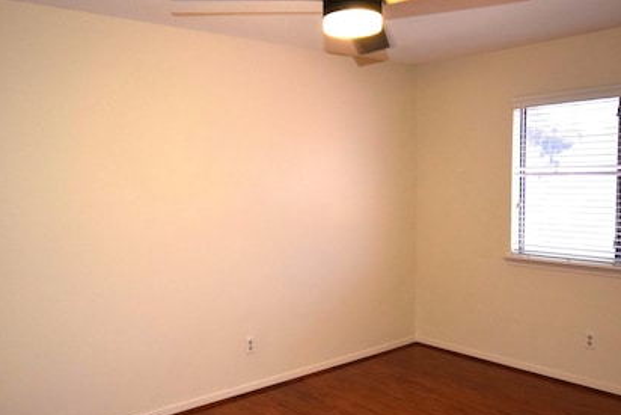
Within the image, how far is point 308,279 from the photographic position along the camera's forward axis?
4.24 m

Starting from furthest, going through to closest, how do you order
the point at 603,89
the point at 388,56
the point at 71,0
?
the point at 388,56
the point at 603,89
the point at 71,0

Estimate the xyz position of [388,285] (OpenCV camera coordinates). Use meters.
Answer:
(0.69, 0.70, 4.85)

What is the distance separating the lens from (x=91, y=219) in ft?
10.5

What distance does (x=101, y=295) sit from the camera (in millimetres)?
3244

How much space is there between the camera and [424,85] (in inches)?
194

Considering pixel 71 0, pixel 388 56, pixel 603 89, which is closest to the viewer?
pixel 71 0

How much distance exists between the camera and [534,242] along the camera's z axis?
431 centimetres

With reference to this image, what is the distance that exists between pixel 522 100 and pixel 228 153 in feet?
7.43

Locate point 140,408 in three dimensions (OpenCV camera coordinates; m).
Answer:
(-1.07, 1.27, 3.40)

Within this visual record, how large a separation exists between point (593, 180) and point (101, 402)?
360cm

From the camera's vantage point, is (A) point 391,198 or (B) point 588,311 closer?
(B) point 588,311

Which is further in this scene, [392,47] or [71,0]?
[392,47]

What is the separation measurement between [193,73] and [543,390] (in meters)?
3.29

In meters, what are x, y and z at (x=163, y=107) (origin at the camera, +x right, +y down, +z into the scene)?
(-0.92, -0.62, 3.46)

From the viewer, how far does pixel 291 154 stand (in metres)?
4.11

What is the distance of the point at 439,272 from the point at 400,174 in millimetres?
941

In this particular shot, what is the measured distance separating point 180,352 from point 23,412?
959 millimetres

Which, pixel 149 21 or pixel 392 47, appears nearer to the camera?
pixel 149 21

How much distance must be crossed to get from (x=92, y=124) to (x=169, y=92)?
0.53 meters

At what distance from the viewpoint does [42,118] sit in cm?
303

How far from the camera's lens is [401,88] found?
16.0 feet

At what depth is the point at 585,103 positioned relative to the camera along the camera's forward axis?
3.96m
